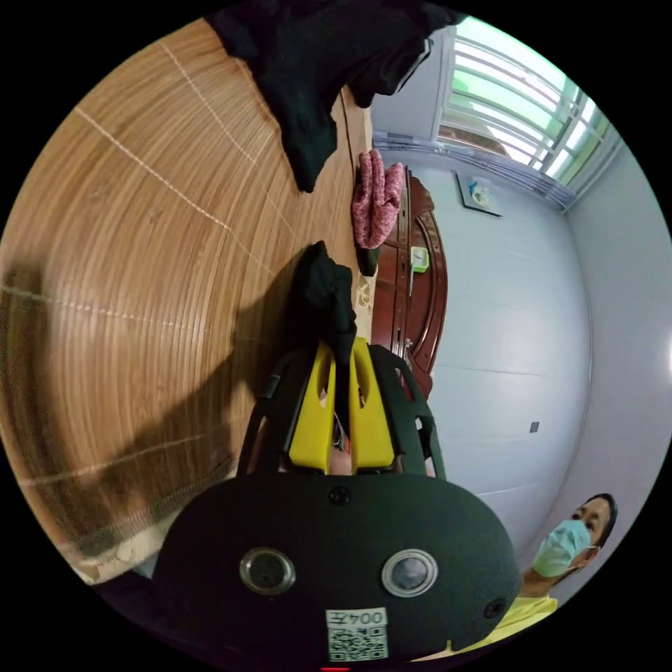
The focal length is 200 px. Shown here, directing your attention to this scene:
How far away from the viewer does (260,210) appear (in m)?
0.161

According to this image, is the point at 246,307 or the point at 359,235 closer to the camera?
the point at 246,307

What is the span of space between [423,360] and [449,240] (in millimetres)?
1194

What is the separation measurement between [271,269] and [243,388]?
0.132 metres

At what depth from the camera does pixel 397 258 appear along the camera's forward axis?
1.405m

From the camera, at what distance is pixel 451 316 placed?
5.034 ft

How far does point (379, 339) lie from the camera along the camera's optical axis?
132.6 centimetres

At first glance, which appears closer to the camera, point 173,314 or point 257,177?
point 173,314

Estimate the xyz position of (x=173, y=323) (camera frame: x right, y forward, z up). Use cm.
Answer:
(-9.8, 9.3, 1.1)

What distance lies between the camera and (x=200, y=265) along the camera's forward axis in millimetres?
107

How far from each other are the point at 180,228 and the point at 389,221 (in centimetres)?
80.2

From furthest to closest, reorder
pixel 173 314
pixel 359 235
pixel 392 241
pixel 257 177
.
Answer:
1. pixel 392 241
2. pixel 359 235
3. pixel 257 177
4. pixel 173 314

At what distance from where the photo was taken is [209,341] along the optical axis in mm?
126

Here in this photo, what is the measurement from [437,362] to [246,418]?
1.650m

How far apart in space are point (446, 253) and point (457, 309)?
550mm

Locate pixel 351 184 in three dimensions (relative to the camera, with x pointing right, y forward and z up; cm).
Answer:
(5.0, 59.2, 58.2)

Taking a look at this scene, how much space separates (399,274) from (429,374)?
0.816 meters

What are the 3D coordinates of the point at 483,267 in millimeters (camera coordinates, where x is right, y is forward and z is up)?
(1391, 1499, 709)

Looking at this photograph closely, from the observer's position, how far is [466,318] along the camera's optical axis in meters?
1.507

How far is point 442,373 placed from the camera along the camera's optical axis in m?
1.523

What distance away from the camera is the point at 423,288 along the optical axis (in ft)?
4.974

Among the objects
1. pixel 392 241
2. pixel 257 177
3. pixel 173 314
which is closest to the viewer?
pixel 173 314

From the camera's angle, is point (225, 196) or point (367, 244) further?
point (367, 244)
